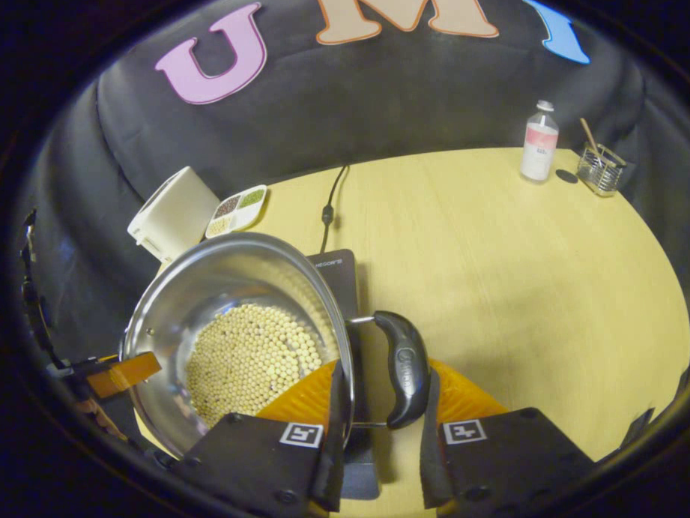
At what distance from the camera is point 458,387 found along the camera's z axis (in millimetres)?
93

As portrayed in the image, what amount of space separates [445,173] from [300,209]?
309 millimetres

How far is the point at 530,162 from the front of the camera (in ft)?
1.063

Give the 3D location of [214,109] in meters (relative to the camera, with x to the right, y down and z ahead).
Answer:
(-0.296, -0.358, 0.366)

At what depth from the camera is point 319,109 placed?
41.1cm

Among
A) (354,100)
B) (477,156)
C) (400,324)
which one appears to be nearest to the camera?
(400,324)

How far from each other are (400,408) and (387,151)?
22.03 inches

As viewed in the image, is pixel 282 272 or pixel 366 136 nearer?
pixel 282 272

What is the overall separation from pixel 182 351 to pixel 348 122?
1.797ft

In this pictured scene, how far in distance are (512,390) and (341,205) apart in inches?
17.16

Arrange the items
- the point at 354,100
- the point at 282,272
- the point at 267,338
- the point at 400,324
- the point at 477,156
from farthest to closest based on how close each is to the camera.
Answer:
1. the point at 477,156
2. the point at 354,100
3. the point at 267,338
4. the point at 282,272
5. the point at 400,324

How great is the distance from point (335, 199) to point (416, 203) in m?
0.165

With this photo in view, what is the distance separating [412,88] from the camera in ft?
1.167

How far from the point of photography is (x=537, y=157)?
0.996 feet

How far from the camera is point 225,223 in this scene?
490 mm

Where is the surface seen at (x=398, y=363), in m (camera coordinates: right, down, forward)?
(0.026, 0.061, 0.111)

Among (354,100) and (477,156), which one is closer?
(354,100)

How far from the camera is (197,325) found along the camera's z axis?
0.824 ft

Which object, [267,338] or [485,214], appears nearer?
[267,338]

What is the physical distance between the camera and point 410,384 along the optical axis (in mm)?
102

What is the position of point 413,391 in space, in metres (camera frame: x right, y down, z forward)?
(0.032, 0.075, 0.100)

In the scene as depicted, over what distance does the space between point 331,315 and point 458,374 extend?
0.083m

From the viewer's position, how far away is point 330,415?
8.1cm
